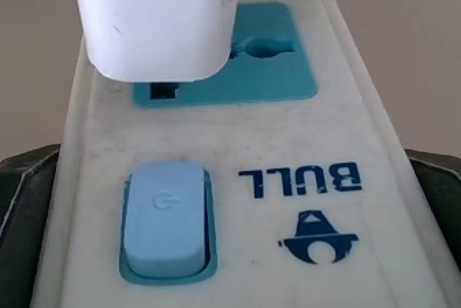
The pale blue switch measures one centimetre across.
